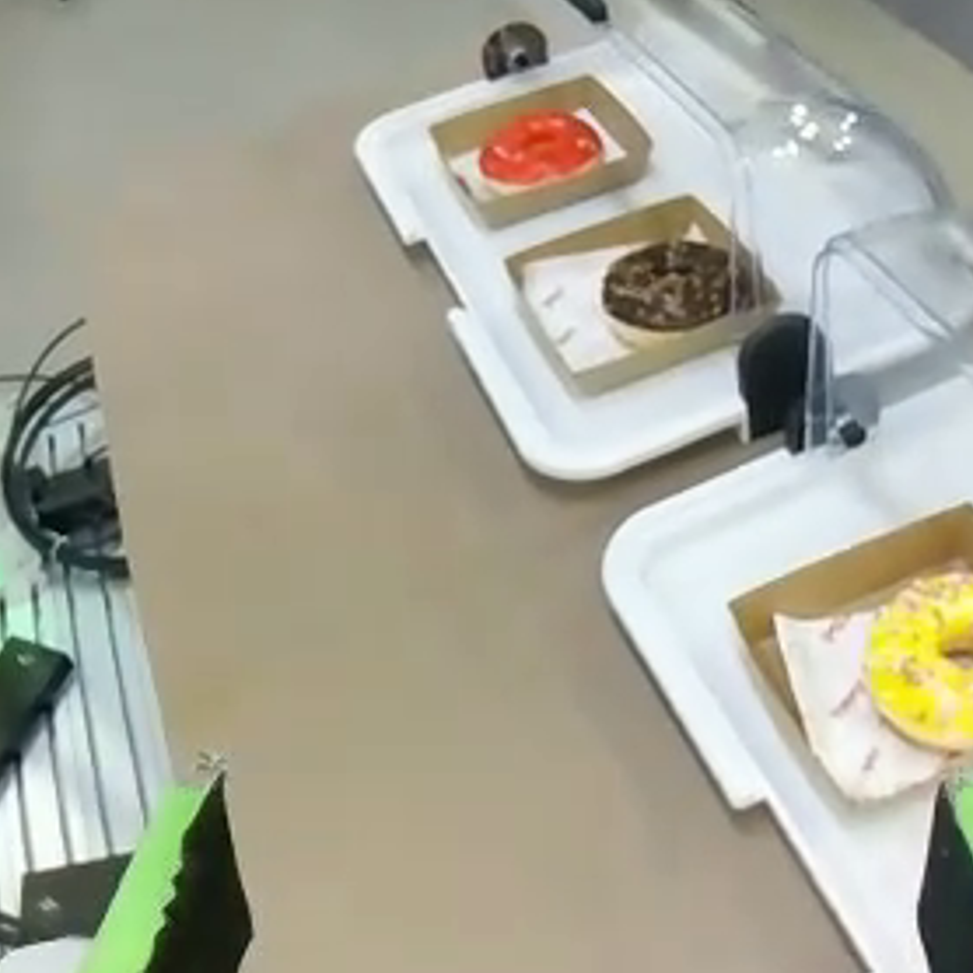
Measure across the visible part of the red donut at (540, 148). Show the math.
Real size ≈ 9.0 cm
Opposite edges: (482, 160), (599, 136)
Size in pixels = √((599 - 482)² + (160 - 136)²) = 119 px
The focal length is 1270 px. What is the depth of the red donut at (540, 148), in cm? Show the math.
Distance = focal length × real size / size in pixels = 1270 × 9.0 / 119 = 96.1 cm
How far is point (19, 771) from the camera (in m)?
0.839
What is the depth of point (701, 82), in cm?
69.3
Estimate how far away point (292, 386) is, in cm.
83.8
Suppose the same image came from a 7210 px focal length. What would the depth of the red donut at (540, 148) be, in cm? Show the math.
Distance = focal length × real size / size in pixels = 7210 × 9.0 / 119 = 545.3 cm
